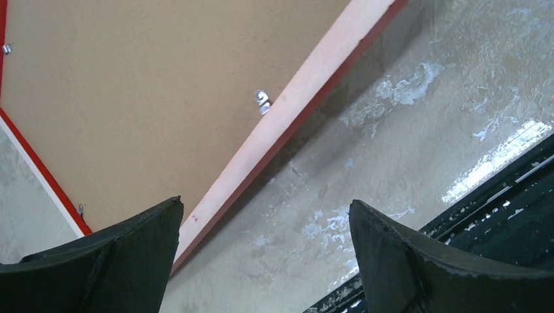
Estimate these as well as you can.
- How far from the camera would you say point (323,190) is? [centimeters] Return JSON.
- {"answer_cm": 23.1}
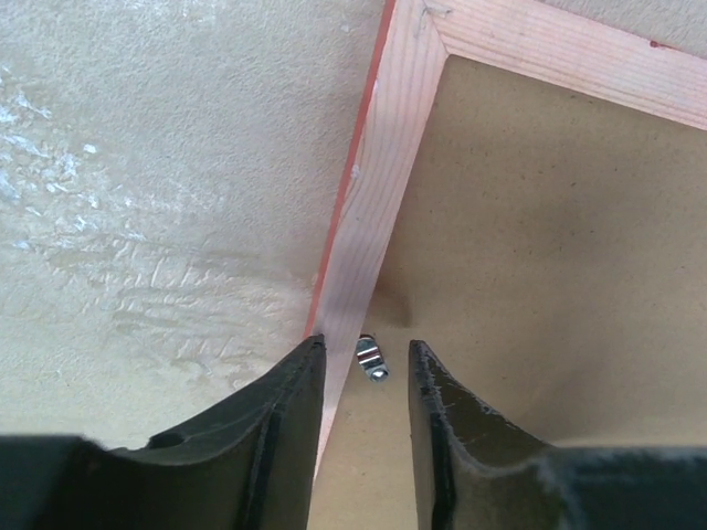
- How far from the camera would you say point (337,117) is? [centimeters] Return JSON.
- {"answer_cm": 13.4}
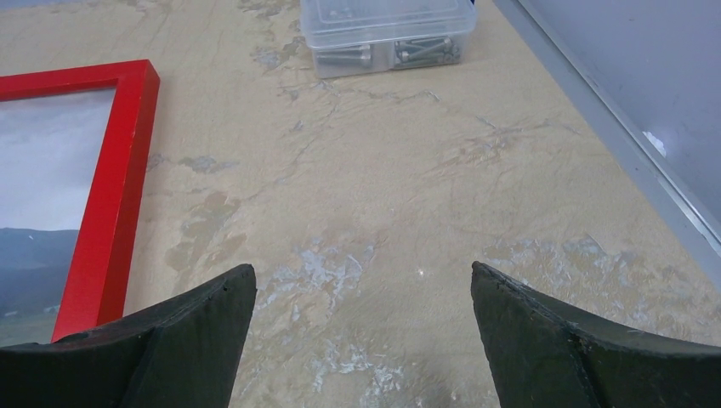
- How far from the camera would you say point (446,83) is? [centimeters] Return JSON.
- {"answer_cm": 30.4}
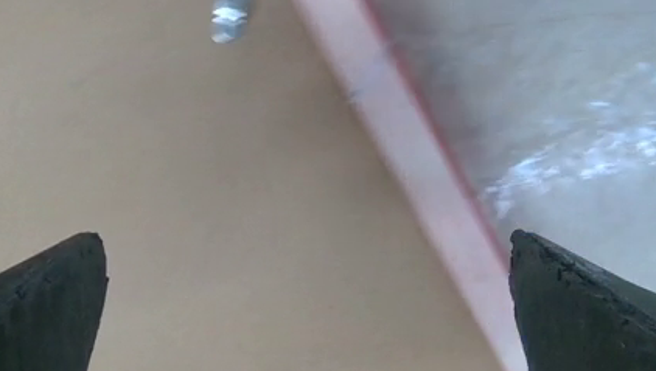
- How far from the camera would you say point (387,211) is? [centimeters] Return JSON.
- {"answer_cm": 22.5}
